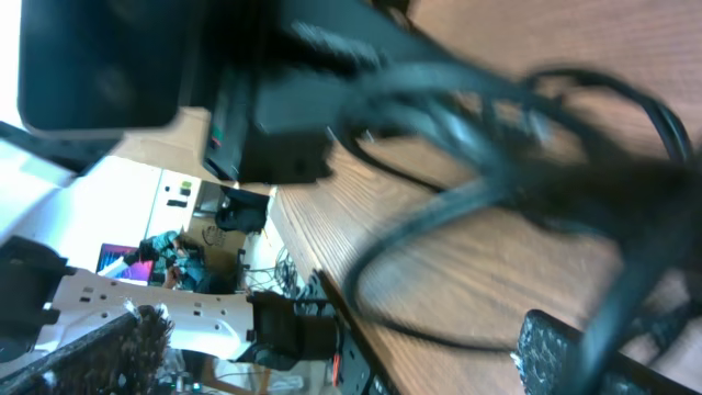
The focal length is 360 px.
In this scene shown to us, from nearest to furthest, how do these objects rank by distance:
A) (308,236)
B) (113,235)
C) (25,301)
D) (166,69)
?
(166,69) < (25,301) < (308,236) < (113,235)

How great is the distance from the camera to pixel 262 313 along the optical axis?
43.8cm

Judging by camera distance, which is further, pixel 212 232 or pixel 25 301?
pixel 212 232

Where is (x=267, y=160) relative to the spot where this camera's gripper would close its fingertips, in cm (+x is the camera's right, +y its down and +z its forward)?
(-2.9, -4.7, 3.2)

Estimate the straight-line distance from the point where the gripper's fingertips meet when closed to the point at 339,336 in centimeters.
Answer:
43.1

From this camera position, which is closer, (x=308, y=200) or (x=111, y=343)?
(x=111, y=343)

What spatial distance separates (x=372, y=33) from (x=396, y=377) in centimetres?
42.9

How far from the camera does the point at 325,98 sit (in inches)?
3.95

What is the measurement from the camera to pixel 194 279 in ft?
10.30

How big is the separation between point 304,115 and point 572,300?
0.923 feet

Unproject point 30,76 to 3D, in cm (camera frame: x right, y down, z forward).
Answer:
(-6.5, -2.4, 7.2)

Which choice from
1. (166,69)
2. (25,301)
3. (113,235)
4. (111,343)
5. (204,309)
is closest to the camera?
(111,343)

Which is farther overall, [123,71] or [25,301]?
[25,301]

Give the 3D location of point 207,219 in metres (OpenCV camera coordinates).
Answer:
(-1.393, 0.241, 3.534)

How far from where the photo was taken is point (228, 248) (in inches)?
140.92

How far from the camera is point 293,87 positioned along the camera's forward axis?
4.10 inches

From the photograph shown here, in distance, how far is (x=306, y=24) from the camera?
9.8 centimetres

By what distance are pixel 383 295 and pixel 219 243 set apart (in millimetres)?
3351

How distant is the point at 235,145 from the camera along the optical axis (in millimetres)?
120

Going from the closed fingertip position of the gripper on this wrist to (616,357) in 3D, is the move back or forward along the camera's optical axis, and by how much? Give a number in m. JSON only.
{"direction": "back", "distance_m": 0.028}

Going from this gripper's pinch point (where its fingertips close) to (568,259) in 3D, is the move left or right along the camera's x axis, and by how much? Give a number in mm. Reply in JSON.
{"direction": "right", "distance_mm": 181}

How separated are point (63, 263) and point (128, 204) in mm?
3361

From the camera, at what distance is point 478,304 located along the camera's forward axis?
1.159 ft

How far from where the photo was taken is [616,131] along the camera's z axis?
28.1cm

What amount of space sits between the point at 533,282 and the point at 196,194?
141.75 inches

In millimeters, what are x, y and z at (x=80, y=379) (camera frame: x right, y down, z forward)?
(-47, 32, 62)

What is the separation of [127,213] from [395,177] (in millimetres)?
3412
